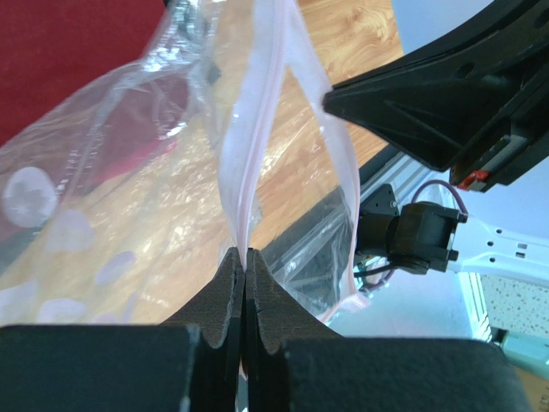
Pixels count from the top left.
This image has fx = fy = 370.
1. What is the distance between the camera and the spot at (94, 102) in centimetres? Leave out the unit.
28.5
2. How far away does the spot at (79, 24) sit from the point where this was shot in centimetres? Leave out the unit.
27.3
3. Depth-wise, which is further back, the spot at (54, 174) or the spot at (529, 337)?
spot at (529, 337)
4. Let me know the depth of the spot at (142, 151). In centimetres, please. Leave out the unit.
32.4
5. Depth of the spot at (381, 59) from the viewer in centimetres? Leave out the unit.
60.2
6. Estimate the camera's range to the spot at (326, 118). In centimetres, please. Leave out the unit.
23.7
7. Say how far the spot at (381, 59) is from the spot at (529, 337). In centimetres, please. Leave out the unit.
326.7
